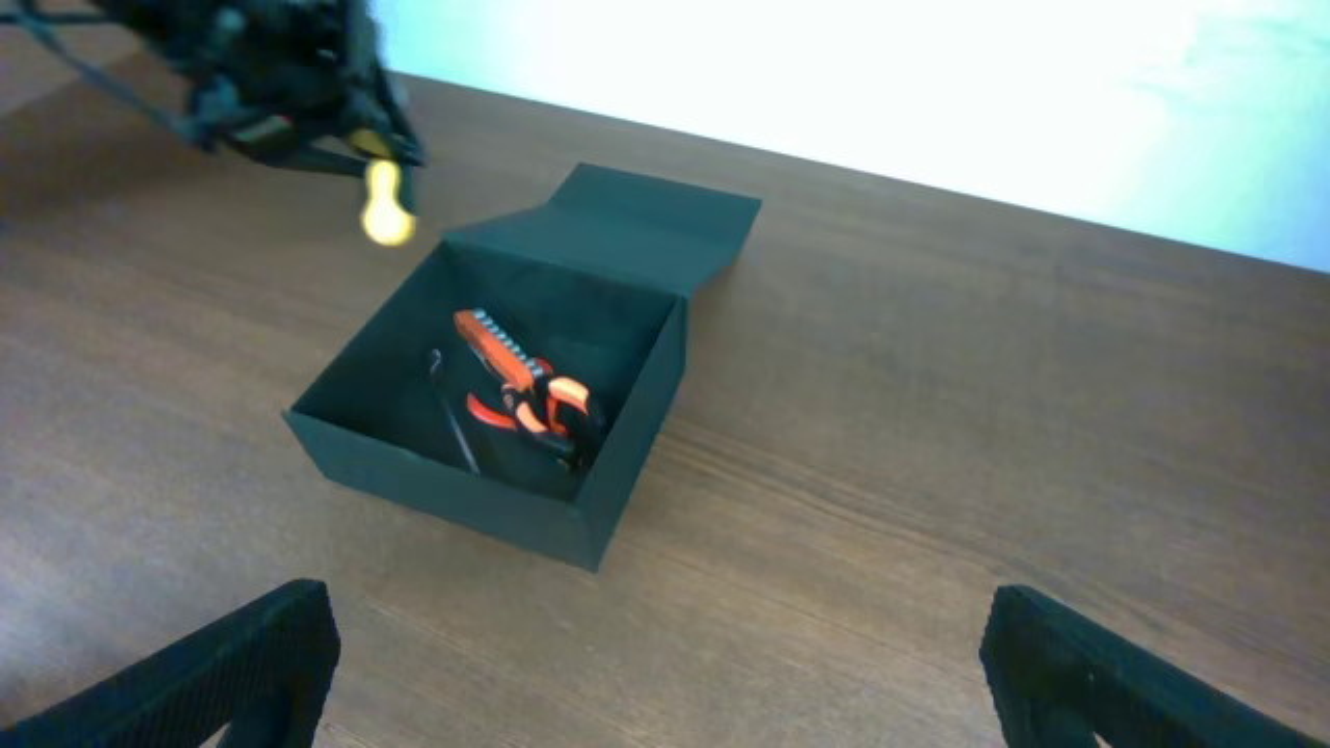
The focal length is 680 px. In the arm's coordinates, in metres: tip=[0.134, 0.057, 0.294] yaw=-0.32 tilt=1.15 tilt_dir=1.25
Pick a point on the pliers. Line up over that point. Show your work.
Pliers: pixel (551, 414)
Going straight down, the gripper lands: below the image
Offset right in the image: about -0.076 m
Offset up in the image: about 0.255 m
Image right, in the arm's axes = (cos(yaw), sin(yaw)) = (cos(-0.32), sin(-0.32)) = (0.949, -0.315)
Image up, in the arm's axes = (-sin(yaw), cos(yaw)) = (0.315, 0.949)
Move = offset right * image right + offset up * image up = -0.076 * (0.949, -0.315) + 0.255 * (0.315, 0.949) = (0.008, 0.266) m
New position = tip + move = (0.134, 0.057) + (0.008, 0.266) = (0.142, 0.323) m
Distance to move = sqrt(0.008^2 + 0.266^2) = 0.266 m
Lined up to begin with (within 0.02 m)? 0.266 >= 0.02, so no
